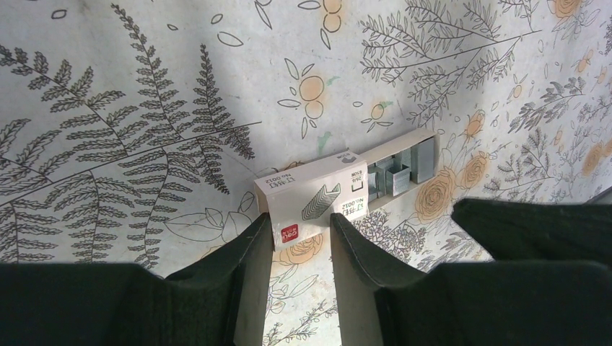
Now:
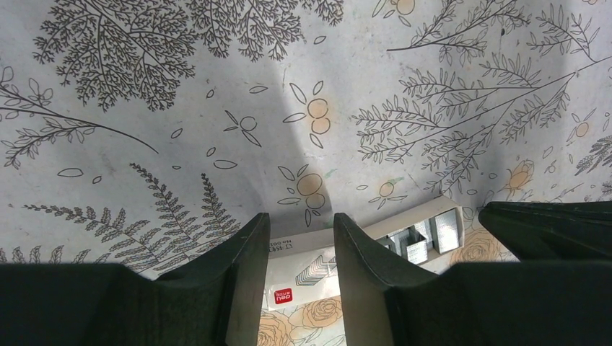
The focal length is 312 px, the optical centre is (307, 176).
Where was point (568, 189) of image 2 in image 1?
[502, 145]
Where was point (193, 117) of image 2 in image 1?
out of view
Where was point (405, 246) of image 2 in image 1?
[391, 175]
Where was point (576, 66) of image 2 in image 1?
[521, 31]
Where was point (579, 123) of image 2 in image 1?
[516, 85]
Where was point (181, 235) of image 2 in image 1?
[163, 122]
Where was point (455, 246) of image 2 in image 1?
[430, 176]
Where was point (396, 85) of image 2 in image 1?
[401, 1]
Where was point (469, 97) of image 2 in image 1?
[452, 34]
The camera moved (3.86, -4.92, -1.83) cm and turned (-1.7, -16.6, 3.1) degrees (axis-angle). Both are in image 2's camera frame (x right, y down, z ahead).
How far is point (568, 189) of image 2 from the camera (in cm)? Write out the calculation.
Same point in image 1: (502, 145)
Lens distortion: small
With the camera's turn undone = (502, 145) rotated by (1.7, 16.6, -3.1) degrees = (659, 109)
Shift in x = 659 - 568 = 91 px
Pixels from centre = 659 - 307 = 352 px
Depth = (focal length * move right - pixels from centre * move ahead) / shift = (312 * 3.86 - 352 * (-1.83)) / 91 = (1204.32 - (-644.16)) / 91 = 1848.48 / 91 = 20.3 cm
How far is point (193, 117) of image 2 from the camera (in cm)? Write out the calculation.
Same point in image 1: out of view, so can't triangulate
Depth by eye ~ 12.7 cm
